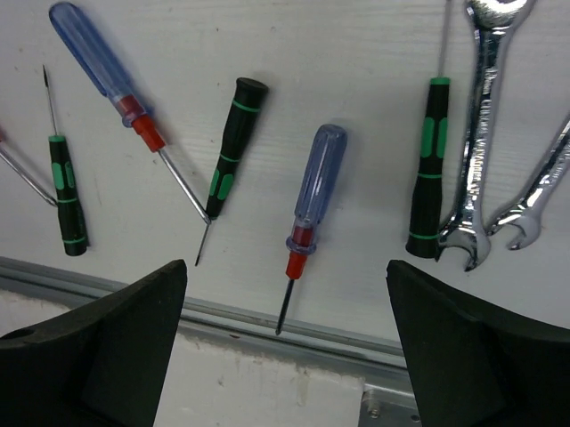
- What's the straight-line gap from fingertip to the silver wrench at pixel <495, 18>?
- Around 15.3 centimeters
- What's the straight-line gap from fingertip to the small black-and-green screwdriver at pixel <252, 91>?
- Around 10.6 centimeters
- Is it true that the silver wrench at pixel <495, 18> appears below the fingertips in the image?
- No
